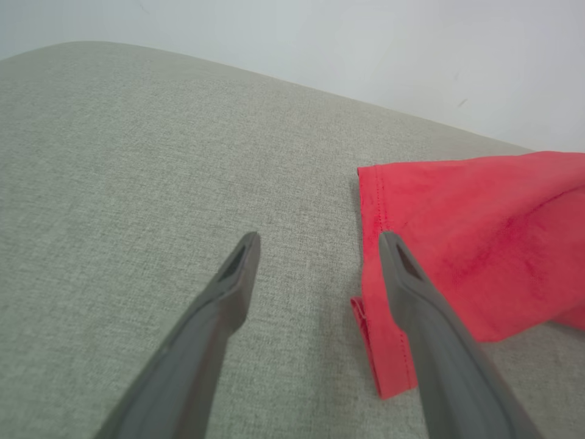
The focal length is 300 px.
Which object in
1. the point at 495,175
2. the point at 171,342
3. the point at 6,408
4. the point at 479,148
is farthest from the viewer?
the point at 479,148

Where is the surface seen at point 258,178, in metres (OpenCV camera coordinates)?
(-0.023, -0.027, 0.202)

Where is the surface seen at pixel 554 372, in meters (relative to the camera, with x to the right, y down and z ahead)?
(0.141, 0.082, 0.138)

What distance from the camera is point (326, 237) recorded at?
0.175 m

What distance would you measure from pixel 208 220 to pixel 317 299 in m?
0.076

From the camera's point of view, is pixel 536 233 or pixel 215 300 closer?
pixel 215 300

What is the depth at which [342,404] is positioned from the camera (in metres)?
0.118

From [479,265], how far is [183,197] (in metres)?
0.174

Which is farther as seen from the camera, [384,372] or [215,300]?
[384,372]

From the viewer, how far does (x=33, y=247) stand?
0.147 metres

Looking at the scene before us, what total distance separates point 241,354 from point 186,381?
7.0cm

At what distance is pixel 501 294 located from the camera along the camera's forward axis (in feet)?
0.468

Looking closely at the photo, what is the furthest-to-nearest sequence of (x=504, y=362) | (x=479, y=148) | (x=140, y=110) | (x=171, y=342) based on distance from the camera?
(x=479, y=148) > (x=140, y=110) > (x=504, y=362) > (x=171, y=342)

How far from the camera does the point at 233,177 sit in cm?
19.9

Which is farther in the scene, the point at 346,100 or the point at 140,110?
the point at 346,100

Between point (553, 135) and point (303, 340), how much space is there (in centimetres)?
67.9

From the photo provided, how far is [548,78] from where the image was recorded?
47.3 cm

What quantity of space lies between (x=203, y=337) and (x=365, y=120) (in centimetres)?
29.4

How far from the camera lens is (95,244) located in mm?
152

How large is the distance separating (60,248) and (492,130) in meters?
0.664

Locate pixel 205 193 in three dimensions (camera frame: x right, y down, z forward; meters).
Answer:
(-0.053, -0.016, 0.185)

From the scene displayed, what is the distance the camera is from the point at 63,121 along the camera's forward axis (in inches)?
8.66

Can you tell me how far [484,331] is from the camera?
0.137 metres
